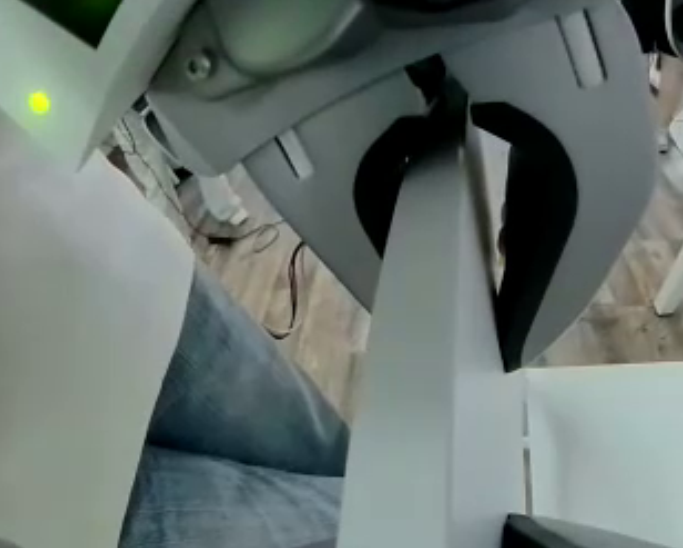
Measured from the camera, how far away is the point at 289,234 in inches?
63.31

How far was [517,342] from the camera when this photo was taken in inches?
3.82

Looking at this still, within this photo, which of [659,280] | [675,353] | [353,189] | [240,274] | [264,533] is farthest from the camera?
[240,274]

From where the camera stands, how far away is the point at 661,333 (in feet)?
2.078

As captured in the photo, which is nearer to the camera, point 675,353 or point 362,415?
point 362,415

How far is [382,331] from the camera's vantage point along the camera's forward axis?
0.243 ft

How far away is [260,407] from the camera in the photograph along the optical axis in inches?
15.03

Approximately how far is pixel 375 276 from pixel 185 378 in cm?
28.2

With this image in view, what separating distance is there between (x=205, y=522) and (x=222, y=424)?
0.120m

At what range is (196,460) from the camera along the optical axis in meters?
0.287

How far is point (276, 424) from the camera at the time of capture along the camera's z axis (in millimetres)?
396

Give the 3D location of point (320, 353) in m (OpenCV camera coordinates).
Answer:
(-0.074, 0.251, 1.097)

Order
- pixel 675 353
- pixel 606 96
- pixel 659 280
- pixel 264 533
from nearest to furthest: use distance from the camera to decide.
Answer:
pixel 606 96 → pixel 264 533 → pixel 675 353 → pixel 659 280

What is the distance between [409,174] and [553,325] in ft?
0.219

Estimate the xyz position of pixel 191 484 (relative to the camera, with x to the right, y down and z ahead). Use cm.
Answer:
(-13.4, 15.9, 25.1)

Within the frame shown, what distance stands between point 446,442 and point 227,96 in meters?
0.087

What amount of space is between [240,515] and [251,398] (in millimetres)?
137

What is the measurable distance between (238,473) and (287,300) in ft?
3.396

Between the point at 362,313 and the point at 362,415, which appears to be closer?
the point at 362,415

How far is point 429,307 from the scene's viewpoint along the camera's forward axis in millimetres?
74

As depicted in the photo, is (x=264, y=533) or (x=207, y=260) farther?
(x=207, y=260)

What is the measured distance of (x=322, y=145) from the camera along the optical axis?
84 millimetres

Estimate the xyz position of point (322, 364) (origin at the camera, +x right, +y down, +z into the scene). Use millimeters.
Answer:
(-67, 280, 1066)
